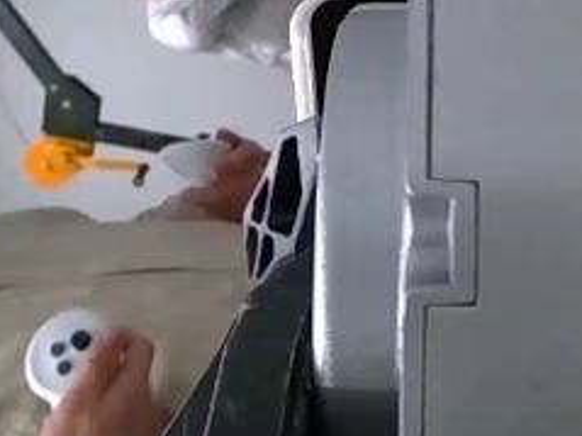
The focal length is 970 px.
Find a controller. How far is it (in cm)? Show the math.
Location: (59, 347)
Opposite edges: (32, 391), (86, 310)
Apparent size = √((86 − 32)² + (391 − 310)²) = 97 px
Physical size ≈ 5.3 cm
Distance = focal length × physical size ÷ apparent size = 970 × 5.3 ÷ 97 = 53.0 cm
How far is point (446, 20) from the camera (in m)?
0.070
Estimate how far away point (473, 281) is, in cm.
6.1
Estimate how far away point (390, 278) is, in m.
0.071
